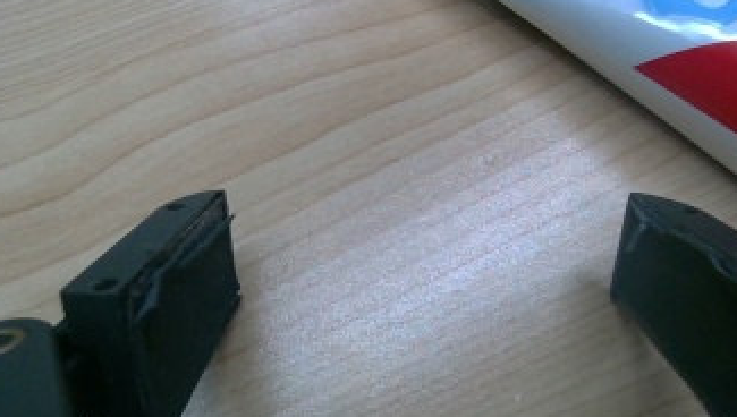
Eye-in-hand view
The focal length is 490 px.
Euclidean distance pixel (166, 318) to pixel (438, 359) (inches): 2.1
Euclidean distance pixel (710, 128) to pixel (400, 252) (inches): 2.9
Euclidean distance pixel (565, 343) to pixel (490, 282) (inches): 0.8
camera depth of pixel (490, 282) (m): 0.104
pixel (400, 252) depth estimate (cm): 10.8
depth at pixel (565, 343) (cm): 9.8
